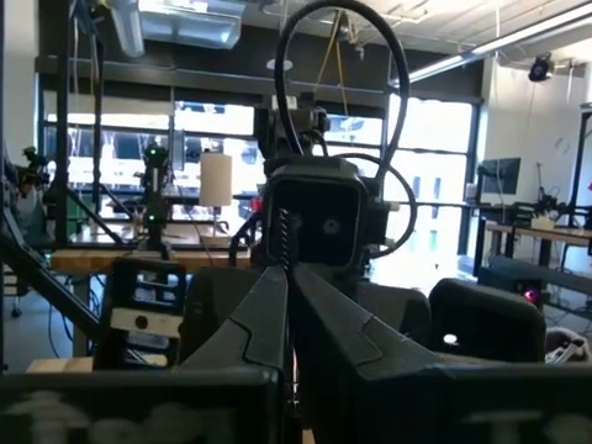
Tell me the distance from the viewpoint to point (x=469, y=133). In meters, please. Return JSON. -> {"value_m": 5.20}
Work out how far point (x=497, y=164) is from the camera's viewpoint. In meters, please. Return JSON. -> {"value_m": 4.02}
Distance of point (x=286, y=194) from the lens? In meters, please. Return JSON. -> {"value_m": 0.19}
How long would a straight line from point (x=286, y=194) to point (x=482, y=342) be? In meters, please. Return JSON. -> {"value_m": 0.11}
Quick one: depth of point (x=382, y=85)? In meters, please. Return JSON. -> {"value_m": 4.85}
What is the direct line distance between point (x=232, y=271) and point (x=497, y=164)? In meters, please. Return JSON. -> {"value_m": 4.36}
Check if point (x=232, y=271) is closer to camera than point (x=359, y=68). Return JSON. -> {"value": true}
Need depth of point (x=482, y=342) from the camera. In meters, please. Return JSON. -> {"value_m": 0.17}
